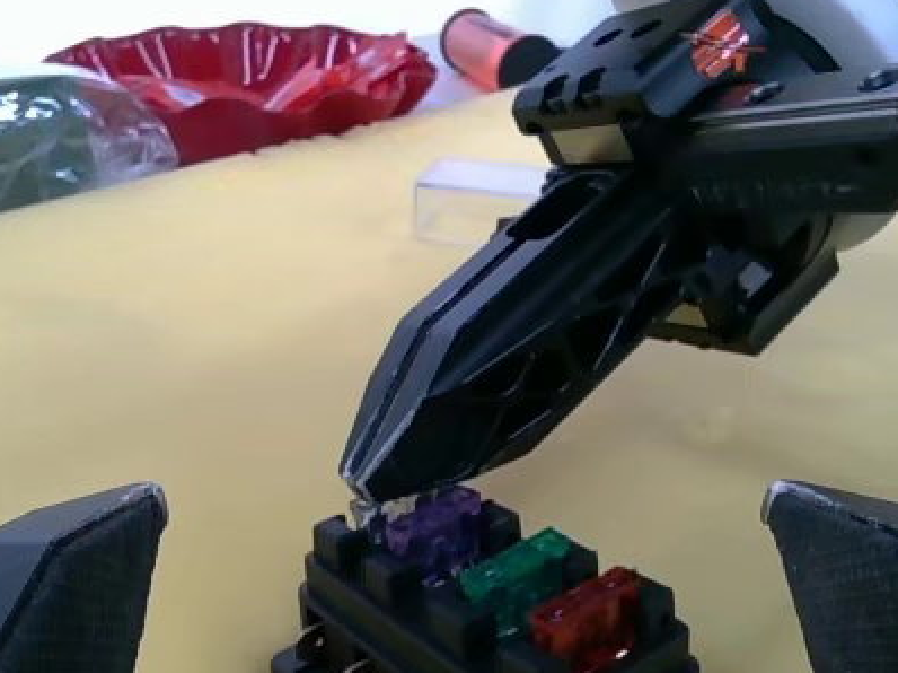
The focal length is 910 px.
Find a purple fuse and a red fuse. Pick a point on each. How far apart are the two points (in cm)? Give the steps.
Purple fuse: at (438, 534), depth ≈ 14.7 cm
Red fuse: at (585, 624), depth ≈ 12.7 cm
Difference in the image plane ≈ 2.2 cm
Depth difference = 14.7 − 12.7 = 2.0 cm
Straight-line distance = √(difference in the image plane² + depth difference²) = √(2.2² + 2.0²) = 3.0 cm
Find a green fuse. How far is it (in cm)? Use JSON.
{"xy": [524, 577], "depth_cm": 13.5}
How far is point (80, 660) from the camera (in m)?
0.077
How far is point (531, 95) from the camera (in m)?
0.183
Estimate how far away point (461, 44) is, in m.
0.689
